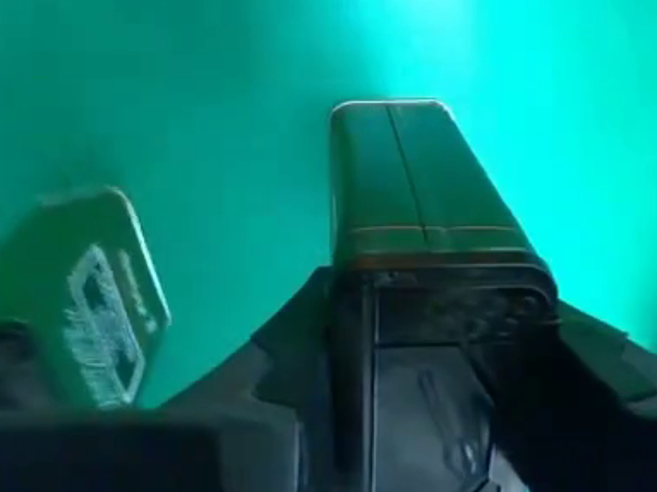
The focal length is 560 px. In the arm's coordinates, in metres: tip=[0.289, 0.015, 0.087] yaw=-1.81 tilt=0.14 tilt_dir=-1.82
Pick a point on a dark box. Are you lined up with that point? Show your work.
Dark box: pixel (403, 187)
Where the gripper would land: (417, 293)
Gap right in the image: about -0.003 m
Gap up in the image: about 0.022 m
Image right, in the arm's axes = (cos(yaw), sin(yaw)) = (cos(-1.81), sin(-1.81)) = (-0.237, -0.972)
Image up, in the arm's axes = (-sin(yaw), cos(yaw)) = (0.972, -0.237)
Move = gap right * image right + gap up * image up = -0.003 * (-0.237, -0.972) + 0.022 * (0.972, -0.237) = (0.022, -0.002) m
New position = tip + move = (0.289, 0.015) + (0.022, -0.002) = (0.311, 0.013) m
Length of the move = sqrt(0.022^2 + (-0.002)^2) = 0.022 m
Lined up (within 0.02 m)? 0.022 >= 0.02, so no
